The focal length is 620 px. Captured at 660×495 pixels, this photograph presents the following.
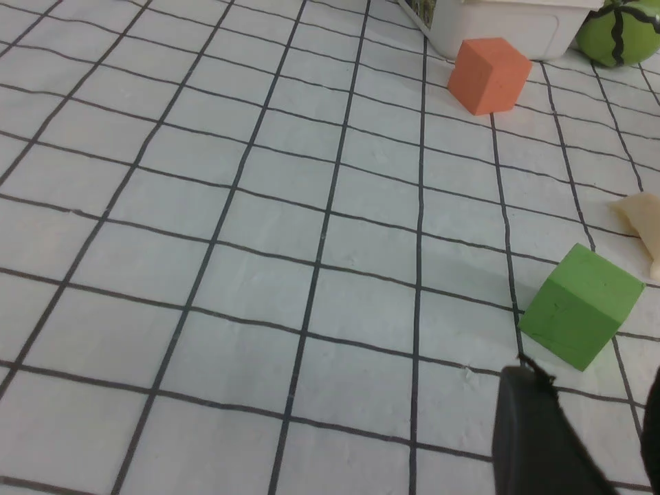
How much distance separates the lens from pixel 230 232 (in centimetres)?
29.7

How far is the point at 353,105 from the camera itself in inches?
15.87

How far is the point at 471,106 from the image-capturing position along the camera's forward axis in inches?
16.74

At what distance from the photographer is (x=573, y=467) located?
7.9 centimetres

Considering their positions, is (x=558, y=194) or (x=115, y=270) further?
(x=558, y=194)

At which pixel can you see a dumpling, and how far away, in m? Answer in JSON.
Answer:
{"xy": [655, 231], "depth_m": 0.345}

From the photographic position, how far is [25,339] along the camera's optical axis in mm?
236

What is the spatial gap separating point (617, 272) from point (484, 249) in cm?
7.0

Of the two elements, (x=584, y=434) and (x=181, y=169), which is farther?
(x=181, y=169)

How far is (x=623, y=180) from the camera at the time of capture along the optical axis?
40.7cm

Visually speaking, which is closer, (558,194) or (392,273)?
(392,273)

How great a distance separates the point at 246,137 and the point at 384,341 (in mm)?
151

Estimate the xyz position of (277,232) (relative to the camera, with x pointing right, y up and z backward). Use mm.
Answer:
(-26, 7, -304)

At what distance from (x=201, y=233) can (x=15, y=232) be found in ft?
0.251

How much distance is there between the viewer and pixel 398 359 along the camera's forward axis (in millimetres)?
262

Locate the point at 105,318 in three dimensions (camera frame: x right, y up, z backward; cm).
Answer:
(-8.8, -2.8, -24.9)

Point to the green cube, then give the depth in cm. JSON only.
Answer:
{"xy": [581, 305], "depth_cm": 26.0}

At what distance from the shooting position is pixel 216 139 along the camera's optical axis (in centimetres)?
34.7

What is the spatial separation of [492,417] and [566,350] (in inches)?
2.05
